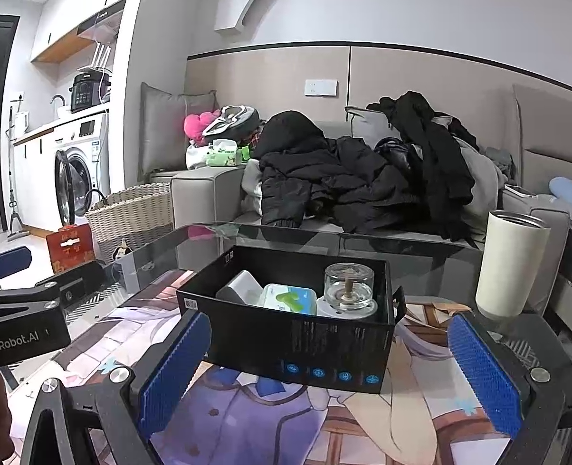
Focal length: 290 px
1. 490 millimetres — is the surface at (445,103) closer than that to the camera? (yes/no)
no
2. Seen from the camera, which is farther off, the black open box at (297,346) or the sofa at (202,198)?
the sofa
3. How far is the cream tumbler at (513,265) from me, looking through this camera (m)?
approximately 0.251 metres
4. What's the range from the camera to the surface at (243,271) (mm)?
approximately 315 millimetres
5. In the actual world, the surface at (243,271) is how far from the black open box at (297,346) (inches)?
approximately 5.0 inches
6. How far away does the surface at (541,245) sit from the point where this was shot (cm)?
approximately 23.0 centimetres
